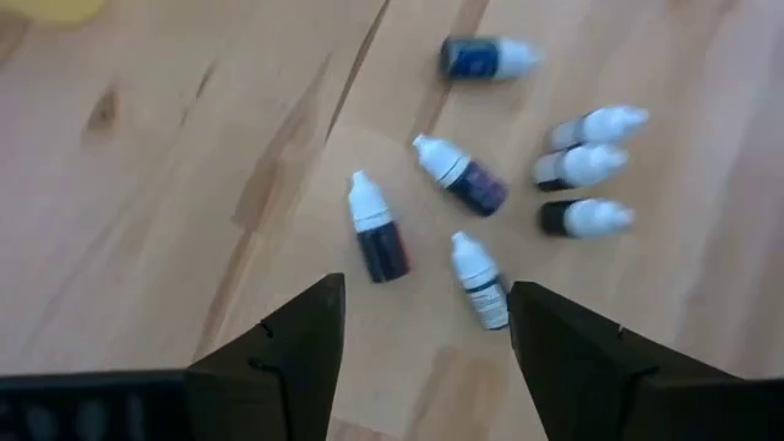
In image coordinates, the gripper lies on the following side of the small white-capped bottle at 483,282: left.
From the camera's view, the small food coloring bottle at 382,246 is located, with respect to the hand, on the left.
